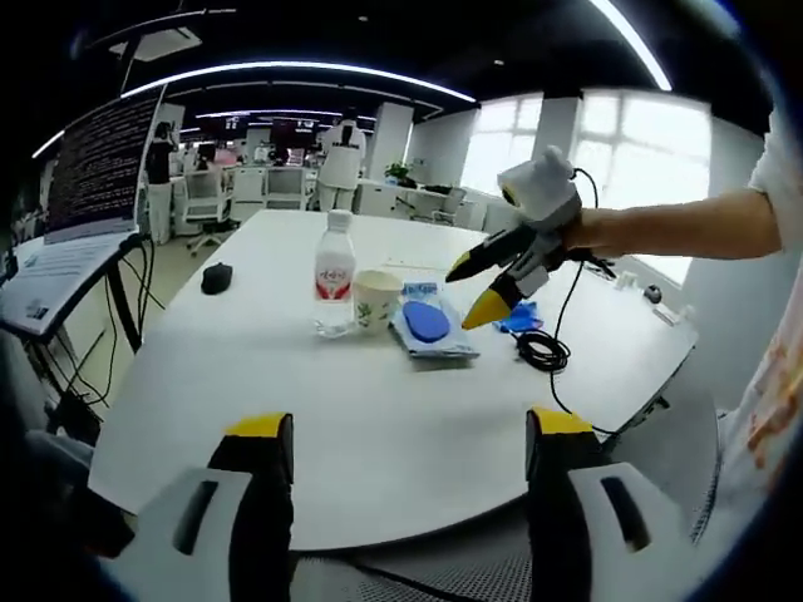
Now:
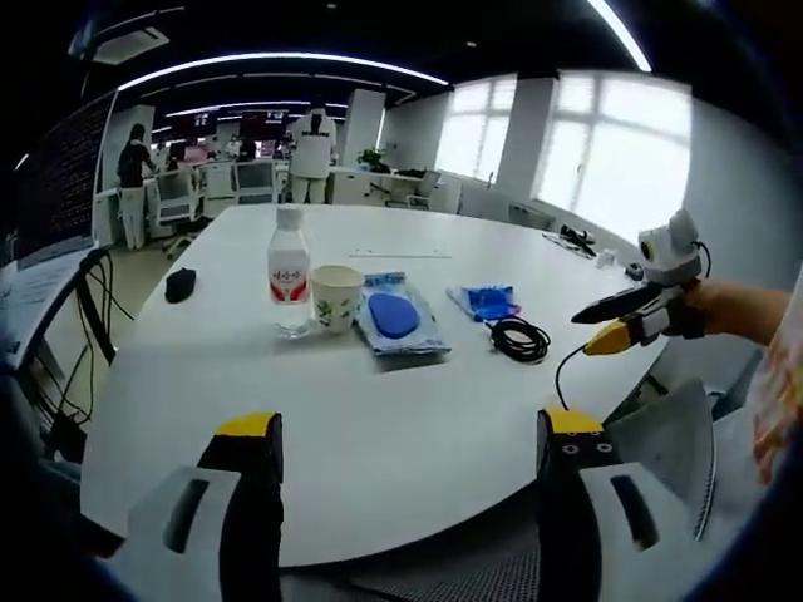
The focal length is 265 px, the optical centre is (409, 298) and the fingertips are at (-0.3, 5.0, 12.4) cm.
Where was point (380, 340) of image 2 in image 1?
[414, 343]
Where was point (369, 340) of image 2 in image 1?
[404, 342]
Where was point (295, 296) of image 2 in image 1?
[339, 295]
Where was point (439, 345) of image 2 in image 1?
[469, 350]
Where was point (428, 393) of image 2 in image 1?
[455, 395]
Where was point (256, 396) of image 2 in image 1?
[288, 389]
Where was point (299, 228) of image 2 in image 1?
[347, 232]
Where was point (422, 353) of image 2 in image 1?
[453, 356]
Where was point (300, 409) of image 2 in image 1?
[329, 403]
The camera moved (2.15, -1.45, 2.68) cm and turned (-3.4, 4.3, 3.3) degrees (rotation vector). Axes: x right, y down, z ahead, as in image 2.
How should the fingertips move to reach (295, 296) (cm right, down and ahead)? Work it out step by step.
In image 1: (339, 295)
Lens distortion: too large to triangulate
Depth by eye ≈ 30.2 cm
Right of the camera ≈ -14.0 cm
Down from the camera ≈ -0.2 cm
From the fingertips = (right, down, depth) - fingertips = (-14.0, -0.2, 30.2) - (-0.3, 5.0, 12.4) = (-13.7, -5.2, 17.8) cm
Is that point where the fingertips would close? no
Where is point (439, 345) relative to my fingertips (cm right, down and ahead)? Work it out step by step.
In image 1: (469, 350)
Lens distortion: too large to triangulate
Depth by eye ≈ 35.8 cm
Right of the camera = (x - centre x) × depth / focal length = (439 - 409) × 35.8 / 265 = 4.1 cm
Down from the camera = (y - centre y) × depth / focal length = (345 - 298) × 35.8 / 265 = 6.3 cm
From the fingertips = (right, down, depth) - fingertips = (4.1, 6.3, 35.8) - (-0.3, 5.0, 12.4) = (4.4, 1.3, 23.4) cm
Is that point where the fingertips would close? no
